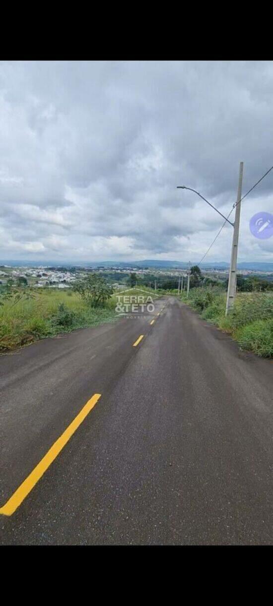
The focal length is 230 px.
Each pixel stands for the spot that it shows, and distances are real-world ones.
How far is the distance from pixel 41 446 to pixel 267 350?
19.8 feet

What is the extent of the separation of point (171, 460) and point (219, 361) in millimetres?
3864

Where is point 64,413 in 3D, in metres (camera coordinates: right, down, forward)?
(-1.00, 1.54, 3.20)

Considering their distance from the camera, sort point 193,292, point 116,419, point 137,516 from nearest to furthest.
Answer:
point 137,516 < point 116,419 < point 193,292

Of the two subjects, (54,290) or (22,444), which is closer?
(22,444)

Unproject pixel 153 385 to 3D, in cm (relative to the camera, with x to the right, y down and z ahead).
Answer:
(31, 152, 425)

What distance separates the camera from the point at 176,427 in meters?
2.95

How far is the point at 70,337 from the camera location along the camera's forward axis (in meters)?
8.22

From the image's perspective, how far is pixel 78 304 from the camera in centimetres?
1374

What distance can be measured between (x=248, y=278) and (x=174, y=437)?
408 inches

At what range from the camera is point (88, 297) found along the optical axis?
1562 centimetres

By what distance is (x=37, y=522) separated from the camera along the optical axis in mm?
1682

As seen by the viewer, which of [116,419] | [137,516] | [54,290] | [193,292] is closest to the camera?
[137,516]

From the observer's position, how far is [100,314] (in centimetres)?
1404

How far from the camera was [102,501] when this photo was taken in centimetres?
189

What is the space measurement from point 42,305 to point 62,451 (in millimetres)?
8035

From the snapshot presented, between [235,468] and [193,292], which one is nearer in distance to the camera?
[235,468]

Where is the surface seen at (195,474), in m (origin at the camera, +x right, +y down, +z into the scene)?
(0.56, 1.63, 2.18)

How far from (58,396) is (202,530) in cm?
268

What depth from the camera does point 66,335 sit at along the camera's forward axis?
27.7 feet

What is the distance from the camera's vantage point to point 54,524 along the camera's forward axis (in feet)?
5.48

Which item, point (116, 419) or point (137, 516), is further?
point (116, 419)

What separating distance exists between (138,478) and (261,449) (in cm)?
148
